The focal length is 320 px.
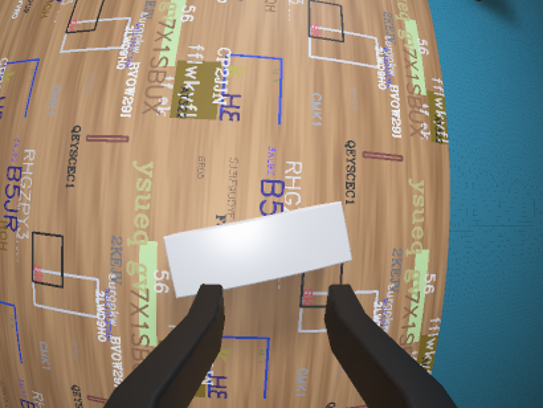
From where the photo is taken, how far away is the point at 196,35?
0.753 ft

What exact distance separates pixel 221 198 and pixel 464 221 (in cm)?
96.4

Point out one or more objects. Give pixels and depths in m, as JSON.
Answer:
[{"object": "block", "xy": [258, 249], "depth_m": 0.183}]

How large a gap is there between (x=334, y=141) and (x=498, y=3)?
1538 millimetres

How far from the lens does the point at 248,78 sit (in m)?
0.233

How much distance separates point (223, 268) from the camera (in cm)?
18.0

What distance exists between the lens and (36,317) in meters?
0.204

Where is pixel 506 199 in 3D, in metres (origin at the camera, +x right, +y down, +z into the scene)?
(0.856, -0.008, 0.952)

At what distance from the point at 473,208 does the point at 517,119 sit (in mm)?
456

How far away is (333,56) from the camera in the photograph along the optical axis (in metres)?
0.243

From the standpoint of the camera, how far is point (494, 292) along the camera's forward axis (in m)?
0.933

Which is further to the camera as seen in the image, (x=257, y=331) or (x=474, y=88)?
(x=474, y=88)

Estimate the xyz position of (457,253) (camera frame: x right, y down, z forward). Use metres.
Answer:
(0.603, 0.165, 0.914)

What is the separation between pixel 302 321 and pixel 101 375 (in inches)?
6.69

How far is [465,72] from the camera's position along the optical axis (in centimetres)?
95.2

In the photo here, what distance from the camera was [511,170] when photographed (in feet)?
3.155
